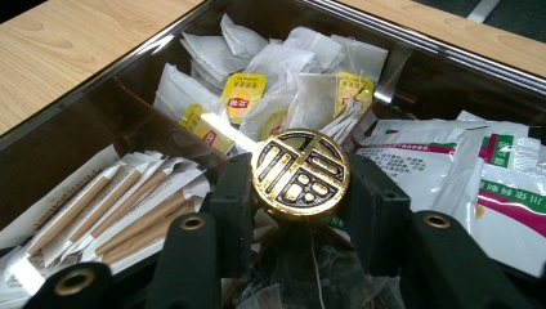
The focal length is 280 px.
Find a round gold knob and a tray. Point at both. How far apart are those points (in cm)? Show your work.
Round gold knob: at (300, 169), depth ≈ 9.0 cm
Tray: at (77, 138), depth ≈ 15.2 cm
Difference across the image ≈ 11.6 cm
Depth difference = 15.2 - 9.0 = 6.2 cm
Straight-line distance = √(difference across the image² + depth difference²) = √(11.6² + 6.2²) = 13.2 cm
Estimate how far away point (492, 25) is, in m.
1.304
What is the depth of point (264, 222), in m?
0.106
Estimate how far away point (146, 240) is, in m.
0.120
